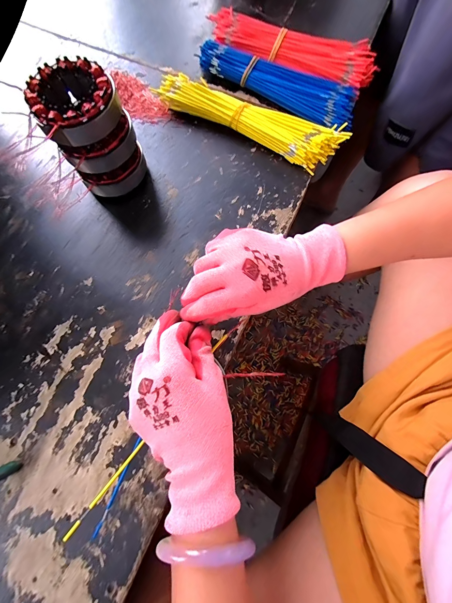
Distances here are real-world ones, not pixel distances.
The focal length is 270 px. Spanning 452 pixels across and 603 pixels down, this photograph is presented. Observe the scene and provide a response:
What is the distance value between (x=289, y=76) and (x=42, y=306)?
46.7cm

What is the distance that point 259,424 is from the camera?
0.802 meters

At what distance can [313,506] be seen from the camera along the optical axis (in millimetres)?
373

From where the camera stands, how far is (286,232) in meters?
0.353

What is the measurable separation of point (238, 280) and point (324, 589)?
346 mm

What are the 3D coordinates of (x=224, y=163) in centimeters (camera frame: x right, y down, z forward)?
(-0.2, -19.4, 38.5)

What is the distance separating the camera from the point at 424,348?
1.239ft

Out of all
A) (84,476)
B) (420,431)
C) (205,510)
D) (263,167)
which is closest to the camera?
(205,510)

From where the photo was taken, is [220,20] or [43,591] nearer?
[43,591]

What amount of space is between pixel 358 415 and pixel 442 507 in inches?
6.69

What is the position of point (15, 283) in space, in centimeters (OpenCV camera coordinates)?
(-25.6, -2.2, 33.3)

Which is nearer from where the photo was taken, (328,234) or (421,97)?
(328,234)

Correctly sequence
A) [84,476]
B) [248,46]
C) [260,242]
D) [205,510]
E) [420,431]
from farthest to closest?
1. [248,46]
2. [420,431]
3. [84,476]
4. [260,242]
5. [205,510]

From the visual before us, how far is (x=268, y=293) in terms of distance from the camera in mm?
228

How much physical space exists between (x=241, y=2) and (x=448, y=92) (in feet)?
1.268

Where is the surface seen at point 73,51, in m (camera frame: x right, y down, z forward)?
(-0.251, -0.411, 0.450)

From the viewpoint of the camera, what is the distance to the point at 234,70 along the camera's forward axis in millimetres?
409

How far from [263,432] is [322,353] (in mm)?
299

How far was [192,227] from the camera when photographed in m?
0.355

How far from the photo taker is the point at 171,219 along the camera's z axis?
1.180 ft

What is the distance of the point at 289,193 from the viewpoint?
1.210 ft

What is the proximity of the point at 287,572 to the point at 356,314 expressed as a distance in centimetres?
74.1

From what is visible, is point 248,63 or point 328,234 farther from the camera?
point 248,63
